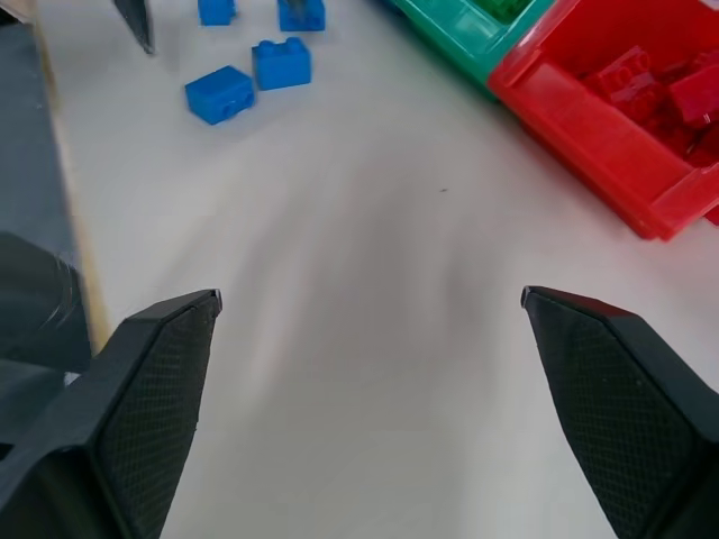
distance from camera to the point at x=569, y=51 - 23.0 cm.
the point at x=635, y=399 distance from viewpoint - 6.5 cm.
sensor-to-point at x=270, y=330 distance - 16.5 cm.
